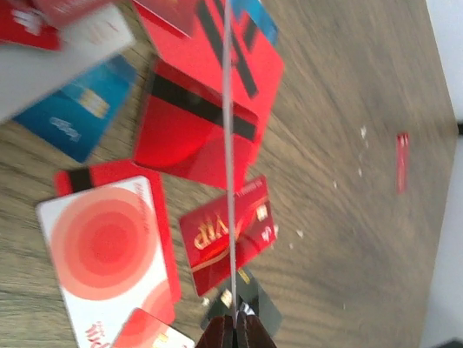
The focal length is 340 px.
To reach the red card @ column 203, row 225, which way would the red circle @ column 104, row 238 need to slide across the image, right or left?
Right
From the camera's point of view, does the red circle need to move closer or farther to get to the black card @ column 255, row 303?
Farther
Using the black card @ column 255, row 303 as the anchor, which vertical direction in the image is the red circle? Answer up or down.
Up
If the robot picked up the red circle, which horizontal direction would it need to carry it to reach the black card @ column 255, row 303?
Right
